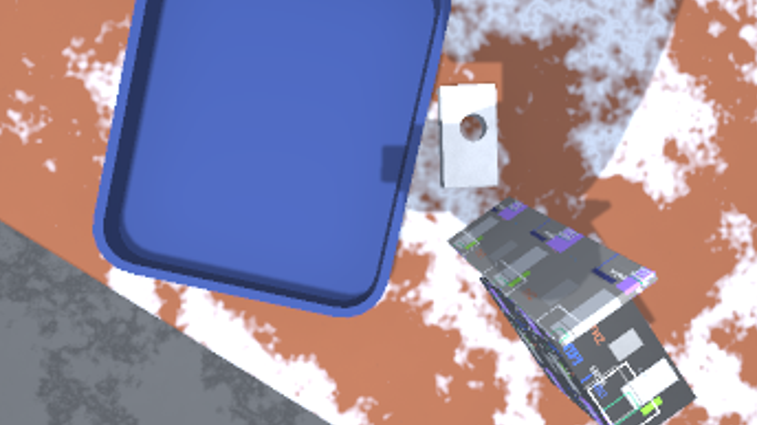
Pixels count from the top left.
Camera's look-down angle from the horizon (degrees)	86 deg
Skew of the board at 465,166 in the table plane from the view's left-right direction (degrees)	87 deg
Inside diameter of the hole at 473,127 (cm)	1.9 cm
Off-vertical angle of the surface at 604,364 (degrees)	90 deg
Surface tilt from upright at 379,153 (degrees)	90 deg
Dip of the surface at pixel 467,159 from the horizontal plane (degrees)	0 deg
